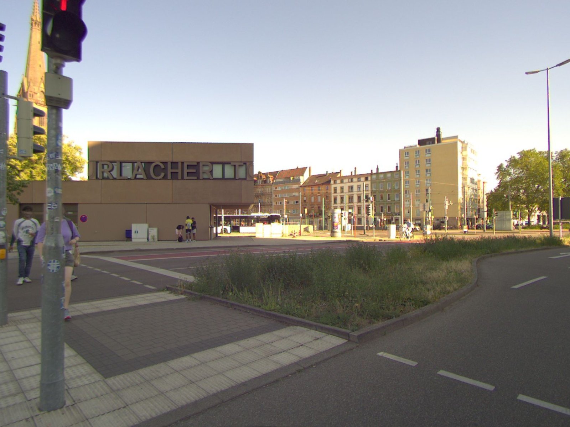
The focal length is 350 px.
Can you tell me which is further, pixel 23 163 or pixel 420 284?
pixel 23 163

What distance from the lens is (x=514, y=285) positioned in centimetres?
829

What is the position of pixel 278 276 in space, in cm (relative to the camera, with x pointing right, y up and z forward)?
(-15, -127, 738)

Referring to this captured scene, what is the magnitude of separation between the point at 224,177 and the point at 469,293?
73.9 ft

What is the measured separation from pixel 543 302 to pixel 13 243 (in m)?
11.2

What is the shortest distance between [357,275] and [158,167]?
2313cm

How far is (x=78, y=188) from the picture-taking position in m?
26.2

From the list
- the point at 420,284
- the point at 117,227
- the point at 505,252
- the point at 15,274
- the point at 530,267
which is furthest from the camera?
the point at 117,227

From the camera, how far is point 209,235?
29347 mm

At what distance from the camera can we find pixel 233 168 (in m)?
28.2

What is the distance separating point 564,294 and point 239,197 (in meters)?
22.7

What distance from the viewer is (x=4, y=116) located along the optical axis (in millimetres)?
5065

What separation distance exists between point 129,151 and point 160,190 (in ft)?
12.2

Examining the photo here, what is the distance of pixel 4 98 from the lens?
485 cm

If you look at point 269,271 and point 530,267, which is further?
point 530,267

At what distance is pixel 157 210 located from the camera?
27.1m

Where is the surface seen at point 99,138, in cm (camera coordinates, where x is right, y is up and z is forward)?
(-1446, 558, 2655)

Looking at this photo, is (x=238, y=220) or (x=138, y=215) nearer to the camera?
(x=138, y=215)

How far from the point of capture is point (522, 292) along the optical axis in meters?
7.61

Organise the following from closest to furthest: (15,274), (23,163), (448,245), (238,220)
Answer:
(15,274) → (448,245) → (238,220) → (23,163)

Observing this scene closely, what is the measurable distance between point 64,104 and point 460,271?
9.29 metres

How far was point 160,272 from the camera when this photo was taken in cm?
957

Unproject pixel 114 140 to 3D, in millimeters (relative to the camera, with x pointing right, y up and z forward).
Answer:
(-13284, 5468, 26707)
